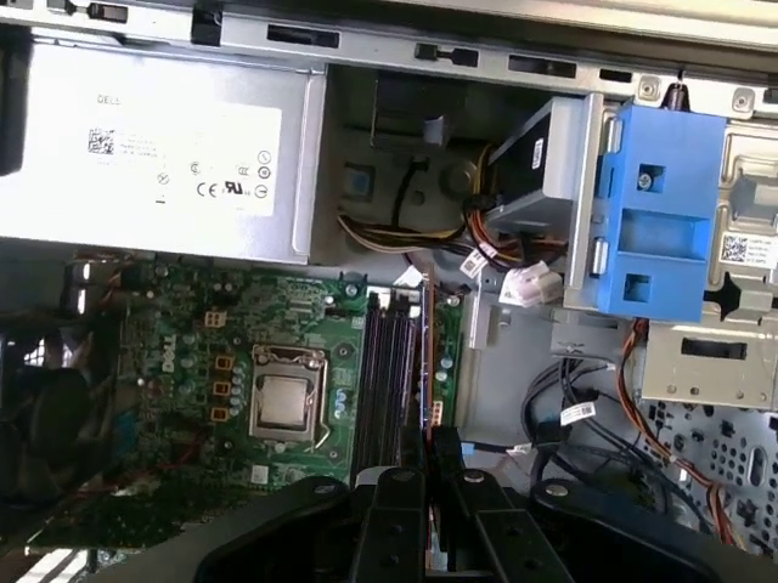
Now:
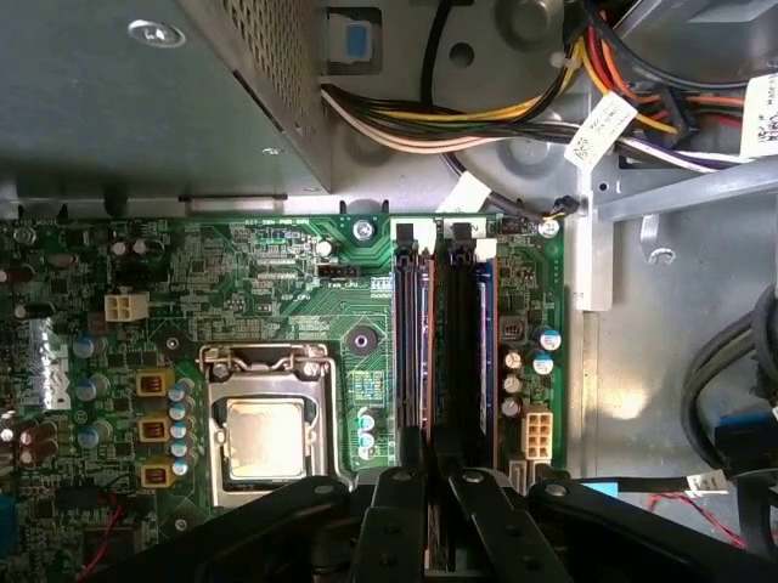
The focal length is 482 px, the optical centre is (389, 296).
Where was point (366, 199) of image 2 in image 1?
[355, 272]
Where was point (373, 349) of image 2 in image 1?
[349, 356]
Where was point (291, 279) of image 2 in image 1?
[308, 313]
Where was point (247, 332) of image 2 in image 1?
[280, 339]
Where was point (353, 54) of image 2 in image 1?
[357, 190]
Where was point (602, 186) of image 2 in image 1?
[487, 280]
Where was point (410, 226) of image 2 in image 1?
[377, 293]
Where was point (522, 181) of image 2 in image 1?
[442, 271]
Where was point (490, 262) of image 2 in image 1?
[416, 318]
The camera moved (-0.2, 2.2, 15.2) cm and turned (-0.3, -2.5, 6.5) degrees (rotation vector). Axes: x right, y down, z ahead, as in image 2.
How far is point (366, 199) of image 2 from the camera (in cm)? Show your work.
Match in image 1: (355, 272)
Lens distortion: small
Without the rotation = (355, 272) rotated by (0.3, 2.5, -6.5) degrees = (373, 272)
Parallax in y = 272 - 199 = 73 px
Pixels from centre = 272 - 296 = -24 px
Depth = (focal length × move down - pixels from centre × move ahead) / parallax = (482 × 2.2 - (-24) × 15.2) / 73 = (1060.4 - (-364.8)) / 73 = 1425.2 / 73 = 19.5 cm
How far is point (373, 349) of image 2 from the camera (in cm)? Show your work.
Match in image 1: (349, 356)
Lens distortion: small
Without the rotation = (349, 356) rotated by (0.3, 2.5, -6.5) degrees = (377, 356)
Parallax in y = 356 - 349 = 7 px, too small to triangulate
Estimated depth ≈ 19.0 cm
